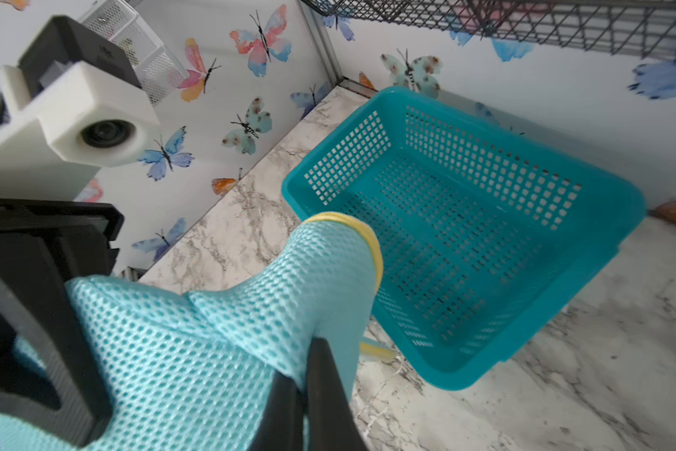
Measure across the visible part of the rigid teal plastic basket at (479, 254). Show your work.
True size ≈ 35.6 cm
Edges: (363, 105), (557, 313)
Apparent size = √((557 - 363)² + (313 - 105)²) = 284 px
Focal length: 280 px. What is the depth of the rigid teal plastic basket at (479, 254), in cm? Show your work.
Depth = focal length · true size / apparent size = 280 · 35.6 / 284 = 35.1 cm
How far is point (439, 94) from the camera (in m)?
0.507
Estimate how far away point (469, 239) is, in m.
0.396
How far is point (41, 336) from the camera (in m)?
0.093
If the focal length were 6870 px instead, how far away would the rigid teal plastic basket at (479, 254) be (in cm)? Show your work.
Depth = focal length · true size / apparent size = 6870 · 35.6 / 284 = 861.2 cm
